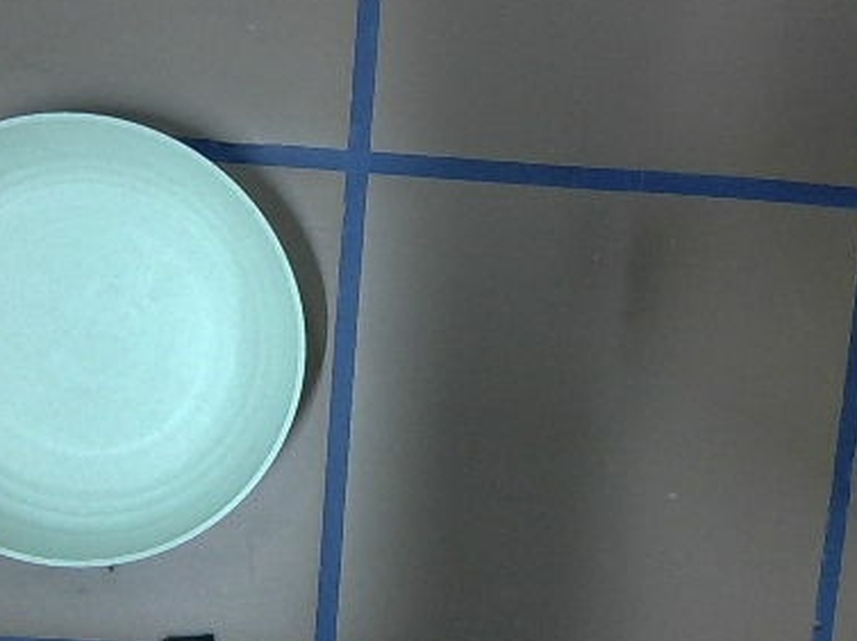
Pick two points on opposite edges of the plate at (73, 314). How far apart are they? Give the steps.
Physical size ≈ 20.1 cm
Edge pixels: (71, 114), (71, 564)
Size in the image = 564 - 114 = 450 px
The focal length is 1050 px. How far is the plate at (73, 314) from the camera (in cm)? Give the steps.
Distance = focal length * physical size / size in the image = 1050 * 20.1 / 450 = 46.9 cm
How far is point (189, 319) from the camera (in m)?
0.483
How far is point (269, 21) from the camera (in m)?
0.472
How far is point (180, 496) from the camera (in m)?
0.484
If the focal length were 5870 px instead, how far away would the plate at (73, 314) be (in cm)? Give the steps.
Distance = focal length * physical size / size in the image = 5870 * 20.1 / 450 = 262.2 cm
